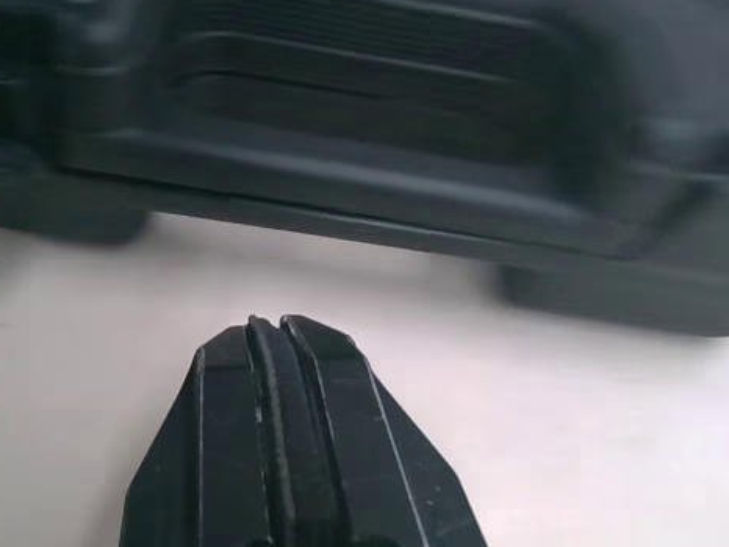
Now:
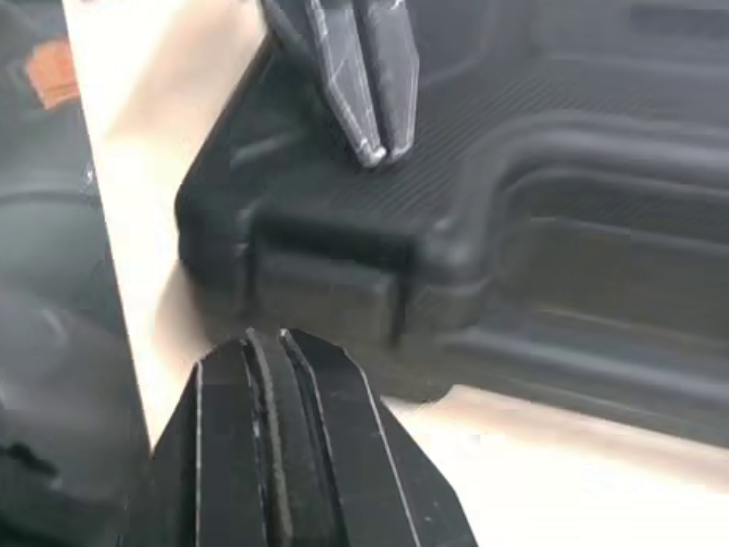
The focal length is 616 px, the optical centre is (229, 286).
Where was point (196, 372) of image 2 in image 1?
on the gripper
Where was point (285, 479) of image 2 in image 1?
on the gripper
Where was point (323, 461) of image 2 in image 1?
on the gripper
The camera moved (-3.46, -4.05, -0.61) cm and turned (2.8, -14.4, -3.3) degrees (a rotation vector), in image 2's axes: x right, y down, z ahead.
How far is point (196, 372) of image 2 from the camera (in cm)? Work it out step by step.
Match in image 1: it moves with the camera, so can't triangulate
Depth ~ 7.7 cm
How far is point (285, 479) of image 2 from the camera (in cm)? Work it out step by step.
Match in image 1: it moves with the camera, so can't triangulate
Depth ~ 6.2 cm
